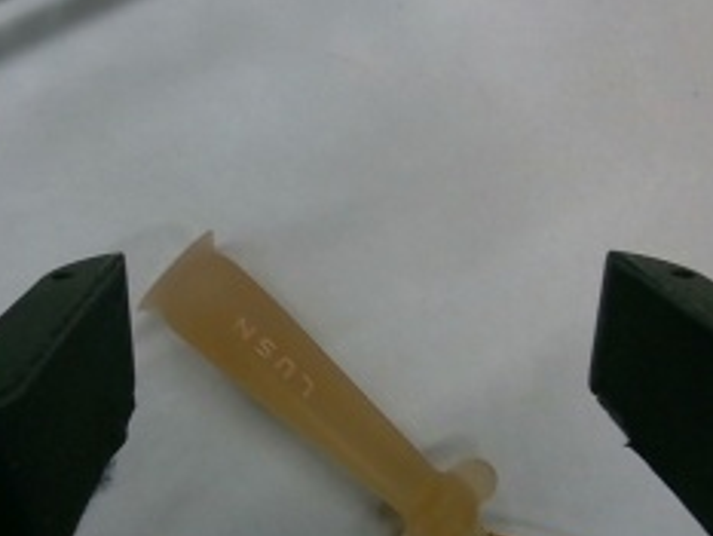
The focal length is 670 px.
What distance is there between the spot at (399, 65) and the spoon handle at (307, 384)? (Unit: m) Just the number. 0.075
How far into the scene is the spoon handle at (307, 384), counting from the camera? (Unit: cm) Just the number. 13.5
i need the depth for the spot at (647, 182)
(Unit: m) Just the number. 0.160
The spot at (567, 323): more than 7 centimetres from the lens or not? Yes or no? yes
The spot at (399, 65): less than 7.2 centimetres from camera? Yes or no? no
